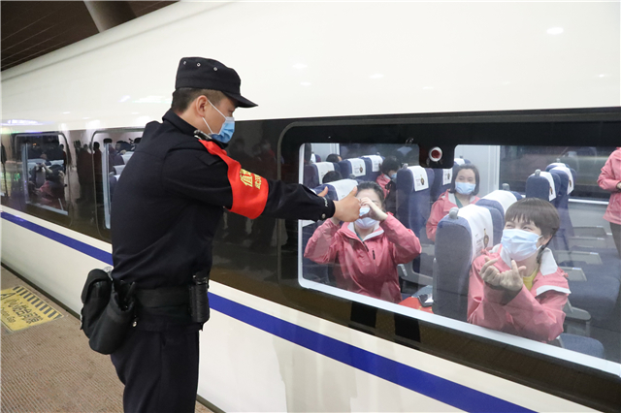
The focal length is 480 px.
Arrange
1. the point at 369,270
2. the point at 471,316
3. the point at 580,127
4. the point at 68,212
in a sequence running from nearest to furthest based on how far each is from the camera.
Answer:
the point at 580,127
the point at 471,316
the point at 369,270
the point at 68,212

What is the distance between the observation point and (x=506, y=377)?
4.87ft

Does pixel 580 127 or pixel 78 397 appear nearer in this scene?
pixel 580 127

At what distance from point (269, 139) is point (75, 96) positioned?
2.33m

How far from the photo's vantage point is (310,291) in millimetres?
2041

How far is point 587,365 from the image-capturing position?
52.6 inches

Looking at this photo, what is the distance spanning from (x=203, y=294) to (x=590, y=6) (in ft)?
4.89

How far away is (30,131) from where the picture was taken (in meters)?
4.62

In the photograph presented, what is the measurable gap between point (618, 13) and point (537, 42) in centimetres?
19

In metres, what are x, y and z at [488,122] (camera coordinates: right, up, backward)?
(0.53, 0.25, -1.44)

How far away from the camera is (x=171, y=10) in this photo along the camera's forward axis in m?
2.68

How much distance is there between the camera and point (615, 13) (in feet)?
3.96

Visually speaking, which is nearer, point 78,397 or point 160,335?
point 160,335

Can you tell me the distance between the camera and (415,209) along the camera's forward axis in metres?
1.79

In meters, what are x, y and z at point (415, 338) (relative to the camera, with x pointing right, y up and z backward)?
(0.37, -0.47, -1.71)

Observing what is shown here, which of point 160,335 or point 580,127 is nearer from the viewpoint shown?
point 580,127

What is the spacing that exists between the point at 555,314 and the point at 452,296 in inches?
12.6

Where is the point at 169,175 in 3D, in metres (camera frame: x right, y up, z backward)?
(-0.47, 0.10, -1.61)

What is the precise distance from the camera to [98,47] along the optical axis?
11.3 ft

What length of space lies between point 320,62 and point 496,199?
85cm

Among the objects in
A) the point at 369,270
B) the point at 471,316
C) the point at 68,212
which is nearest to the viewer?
the point at 471,316

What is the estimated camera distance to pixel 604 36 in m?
1.22

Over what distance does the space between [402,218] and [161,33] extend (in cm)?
185
